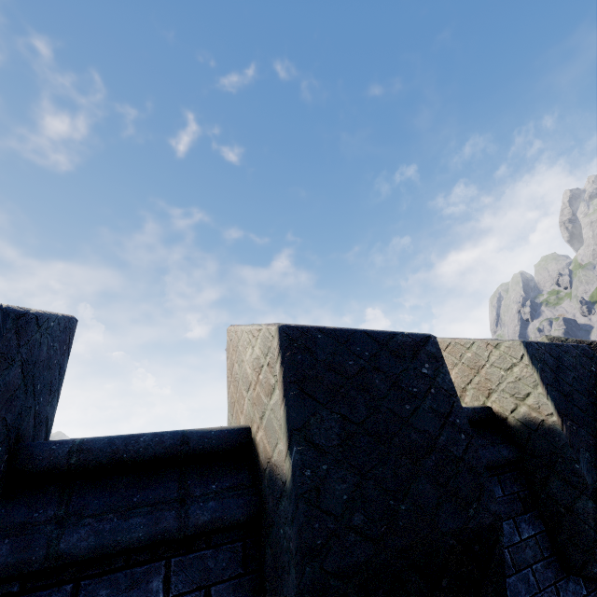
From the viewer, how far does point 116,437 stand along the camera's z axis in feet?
5.37

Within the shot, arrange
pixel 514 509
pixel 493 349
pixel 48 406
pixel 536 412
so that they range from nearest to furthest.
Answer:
pixel 48 406
pixel 514 509
pixel 536 412
pixel 493 349

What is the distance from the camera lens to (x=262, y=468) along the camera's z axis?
169 centimetres

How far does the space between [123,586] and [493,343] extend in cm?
337

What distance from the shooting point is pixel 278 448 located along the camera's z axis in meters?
1.53

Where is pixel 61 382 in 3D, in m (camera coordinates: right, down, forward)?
(-1.68, 0.60, 2.12)

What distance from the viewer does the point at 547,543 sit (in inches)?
96.9

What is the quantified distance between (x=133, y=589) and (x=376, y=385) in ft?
5.05

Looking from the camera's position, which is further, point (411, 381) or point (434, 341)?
point (434, 341)

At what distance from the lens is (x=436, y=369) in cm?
213

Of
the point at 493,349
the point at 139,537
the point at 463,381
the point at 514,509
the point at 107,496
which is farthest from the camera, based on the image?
the point at 463,381

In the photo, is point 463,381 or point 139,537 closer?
point 139,537

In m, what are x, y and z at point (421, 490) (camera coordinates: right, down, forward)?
(0.67, 1.05, 1.63)

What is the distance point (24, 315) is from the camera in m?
1.40

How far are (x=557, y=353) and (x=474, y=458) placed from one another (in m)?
1.89

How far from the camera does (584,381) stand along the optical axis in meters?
2.93

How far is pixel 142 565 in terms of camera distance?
1410 millimetres

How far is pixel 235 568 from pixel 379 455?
0.94 m

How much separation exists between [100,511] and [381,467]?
141 cm

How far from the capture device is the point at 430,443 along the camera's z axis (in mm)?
1805

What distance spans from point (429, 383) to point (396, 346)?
0.33 m

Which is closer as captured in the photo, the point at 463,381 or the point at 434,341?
the point at 434,341

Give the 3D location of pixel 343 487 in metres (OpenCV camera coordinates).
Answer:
(0.22, 0.93, 1.46)
